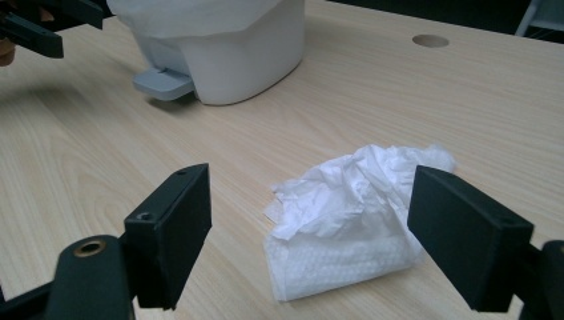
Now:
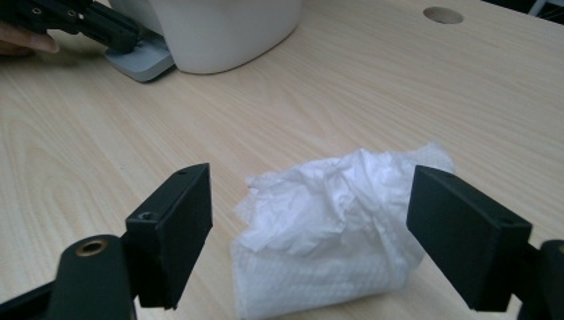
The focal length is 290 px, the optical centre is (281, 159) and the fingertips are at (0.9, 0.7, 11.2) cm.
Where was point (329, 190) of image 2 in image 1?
[347, 179]
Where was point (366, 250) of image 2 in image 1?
[384, 231]
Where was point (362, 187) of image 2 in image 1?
[375, 173]
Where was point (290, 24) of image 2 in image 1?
[297, 58]
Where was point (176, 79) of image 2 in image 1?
[200, 111]
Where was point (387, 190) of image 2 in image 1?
[397, 174]
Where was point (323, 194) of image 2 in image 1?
[342, 185]
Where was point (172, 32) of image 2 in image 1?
[196, 68]
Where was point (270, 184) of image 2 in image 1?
[294, 185]
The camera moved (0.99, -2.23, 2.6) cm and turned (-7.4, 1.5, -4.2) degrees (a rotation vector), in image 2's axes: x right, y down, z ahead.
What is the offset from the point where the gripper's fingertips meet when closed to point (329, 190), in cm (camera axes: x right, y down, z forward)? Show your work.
Match in image 1: (347, 179)
Lens distortion: small
Without the rotation = (347, 179) rotated by (7.4, -1.5, 4.2) degrees = (339, 146)
Parallax in y = 146 - 190 = -44 px
Pixels from centre = 146 - 159 = -13 px
Depth = (focal length * move down - pixels from centre * move ahead) / parallax = (290 * (-2.23) - (-13) * 2.6) / (-44) = (-646.7 - (-33.8)) / (-44) = -612.9 / (-44) = 13.9 cm
Right of the camera = (x - centre x) * depth / focal length = (329 - 281) * 13.9 / 290 = 2.3 cm
Down from the camera = (y - centre y) * depth / focal length = (190 - 159) * 13.9 / 290 = 1.5 cm
From the fingertips = (right, down, depth) - fingertips = (2.3, 1.5, 13.9) - (0.9, 0.7, 11.2) = (1.4, 0.8, 2.7) cm
Between the fingers? no
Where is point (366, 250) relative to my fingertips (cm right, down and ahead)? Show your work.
Match in image 1: (384, 231)
Lens distortion: small
Without the rotation = (384, 231) rotated by (7.4, -1.5, 4.2) degrees = (369, 199)
Parallax in y = 199 - 250 = -51 px
Pixels from centre = 199 - 159 = 40 px
Depth = (focal length * move down - pixels from centre * move ahead) / parallax = (290 * (-2.23) - 40 * 2.6) / (-51) = (-646.7 - 104) / (-51) = -750.7 / (-51) = 14.7 cm
Right of the camera = (x - centre x) * depth / focal length = (366 - 281) * 14.7 / 290 = 4.3 cm
Down from the camera = (y - centre y) * depth / focal length = (250 - 159) * 14.7 / 290 = 4.6 cm
From the fingertips = (right, down, depth) - fingertips = (4.3, 4.6, 14.7) - (0.9, 0.7, 11.2) = (3.4, 3.9, 3.5) cm
Between the fingers? no
